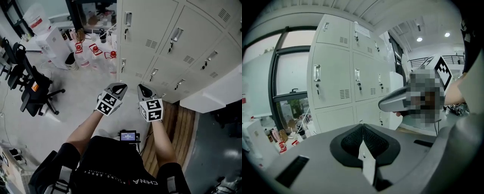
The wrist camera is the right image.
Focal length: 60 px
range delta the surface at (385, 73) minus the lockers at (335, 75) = 0.350 metres
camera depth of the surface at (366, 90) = 0.517 metres
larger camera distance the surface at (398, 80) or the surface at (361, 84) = the surface at (398, 80)
